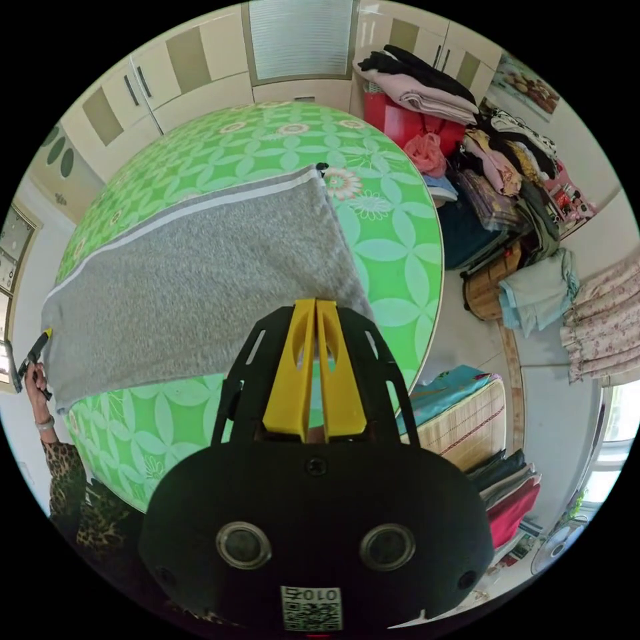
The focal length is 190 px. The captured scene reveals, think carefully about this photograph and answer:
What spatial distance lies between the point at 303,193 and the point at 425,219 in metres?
0.196

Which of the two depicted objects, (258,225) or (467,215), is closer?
(258,225)

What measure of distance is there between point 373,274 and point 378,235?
0.065 m

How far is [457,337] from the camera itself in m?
1.125

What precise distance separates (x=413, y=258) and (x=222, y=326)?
26.5 centimetres

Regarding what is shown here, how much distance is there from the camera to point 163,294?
202 mm

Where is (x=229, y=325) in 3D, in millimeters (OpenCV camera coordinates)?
(-105, -1, 201)

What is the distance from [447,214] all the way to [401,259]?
3.397 feet

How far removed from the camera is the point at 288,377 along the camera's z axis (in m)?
0.076

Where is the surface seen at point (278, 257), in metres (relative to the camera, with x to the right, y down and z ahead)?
(-0.052, -0.085, 0.216)

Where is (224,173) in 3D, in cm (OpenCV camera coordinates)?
(-18.9, -30.1, 26.3)

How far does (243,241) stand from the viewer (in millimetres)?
220

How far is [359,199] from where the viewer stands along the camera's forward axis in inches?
9.82

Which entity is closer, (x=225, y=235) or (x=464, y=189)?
(x=225, y=235)

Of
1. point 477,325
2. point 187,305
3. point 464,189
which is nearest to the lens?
point 187,305

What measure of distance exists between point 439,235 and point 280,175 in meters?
0.280

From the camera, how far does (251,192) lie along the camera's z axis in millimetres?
239

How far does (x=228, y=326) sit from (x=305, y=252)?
127mm

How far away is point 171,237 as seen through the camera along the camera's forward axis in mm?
217

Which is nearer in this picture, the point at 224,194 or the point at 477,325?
the point at 224,194

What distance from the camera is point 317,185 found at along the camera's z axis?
23.7cm

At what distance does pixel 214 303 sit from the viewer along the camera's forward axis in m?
0.204

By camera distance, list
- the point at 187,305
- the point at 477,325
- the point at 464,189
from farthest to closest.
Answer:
1. the point at 477,325
2. the point at 464,189
3. the point at 187,305
